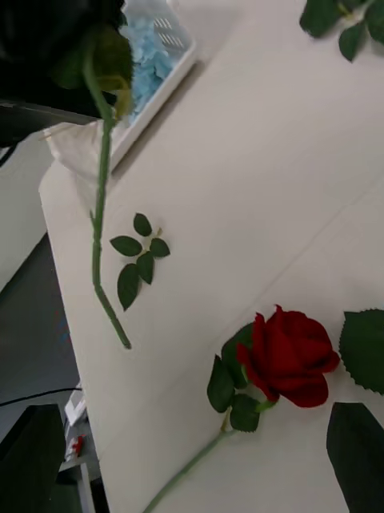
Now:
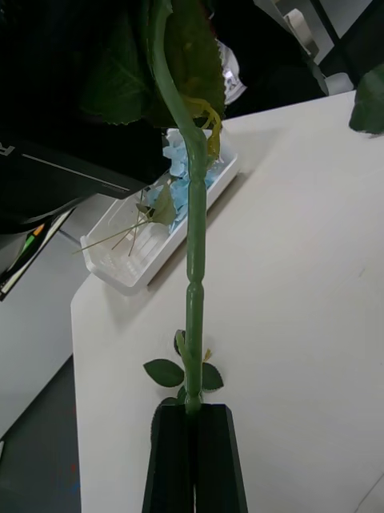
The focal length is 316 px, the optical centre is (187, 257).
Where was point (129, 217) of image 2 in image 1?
hidden
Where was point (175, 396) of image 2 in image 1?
[135, 262]
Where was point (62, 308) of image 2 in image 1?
[28, 193]
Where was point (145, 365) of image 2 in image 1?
[111, 241]
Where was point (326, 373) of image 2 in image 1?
[238, 243]
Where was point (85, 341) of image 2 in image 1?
[58, 223]
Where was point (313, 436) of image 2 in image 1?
[223, 281]
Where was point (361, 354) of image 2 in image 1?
[261, 229]
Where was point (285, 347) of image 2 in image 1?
[214, 225]
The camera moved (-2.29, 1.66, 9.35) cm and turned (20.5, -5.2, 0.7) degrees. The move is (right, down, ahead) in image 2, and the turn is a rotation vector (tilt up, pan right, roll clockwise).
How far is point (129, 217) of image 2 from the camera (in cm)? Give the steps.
Match in image 1: hidden, so can't triangulate
Depth ~ 80.9 cm
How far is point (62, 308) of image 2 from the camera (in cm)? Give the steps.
Match in image 1: (28, 193)
Lens distortion: small
With the camera's turn undone = (28, 193) rotated by (-20.5, 5.2, -0.7) degrees = (63, 309)
Shift in x = 63 - 62 = 1 px, too small to triangulate
Depth ~ 244.6 cm
